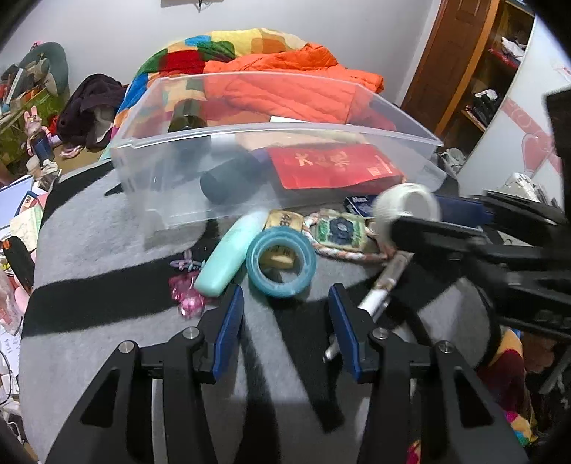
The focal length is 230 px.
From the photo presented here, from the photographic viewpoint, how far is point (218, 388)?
3.66 inches

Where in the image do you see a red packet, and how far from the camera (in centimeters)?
[335,167], 15.9 centimeters

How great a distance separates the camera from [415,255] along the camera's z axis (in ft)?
0.549

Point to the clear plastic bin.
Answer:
[168,186]

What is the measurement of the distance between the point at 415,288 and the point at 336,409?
0.338 feet

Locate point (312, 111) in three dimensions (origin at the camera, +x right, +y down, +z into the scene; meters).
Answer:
(0.036, -0.163, 0.276)

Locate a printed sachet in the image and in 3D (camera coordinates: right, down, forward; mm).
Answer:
[338,229], at (37, -1, 158)

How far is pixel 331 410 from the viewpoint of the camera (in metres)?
0.091

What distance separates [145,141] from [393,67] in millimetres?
2528

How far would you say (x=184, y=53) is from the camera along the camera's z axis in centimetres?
53.6

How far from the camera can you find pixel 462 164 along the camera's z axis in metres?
1.159

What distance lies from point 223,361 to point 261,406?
0.151ft

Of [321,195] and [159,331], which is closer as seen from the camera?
[159,331]

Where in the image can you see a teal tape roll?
(281, 262)

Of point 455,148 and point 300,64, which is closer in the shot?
point 300,64

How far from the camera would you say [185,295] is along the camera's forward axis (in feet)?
0.391

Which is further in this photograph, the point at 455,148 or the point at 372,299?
the point at 455,148

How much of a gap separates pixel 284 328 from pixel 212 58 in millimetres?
841

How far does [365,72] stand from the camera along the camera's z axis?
1.660 feet

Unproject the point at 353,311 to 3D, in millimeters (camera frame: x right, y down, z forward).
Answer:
(30, 35, 93)

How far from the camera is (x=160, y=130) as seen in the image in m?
0.186

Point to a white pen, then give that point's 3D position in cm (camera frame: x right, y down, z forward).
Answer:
(383, 286), at (6.3, 3.5, 13.3)

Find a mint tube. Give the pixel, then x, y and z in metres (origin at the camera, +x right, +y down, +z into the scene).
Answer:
(231, 252), at (-0.030, 0.012, 0.125)
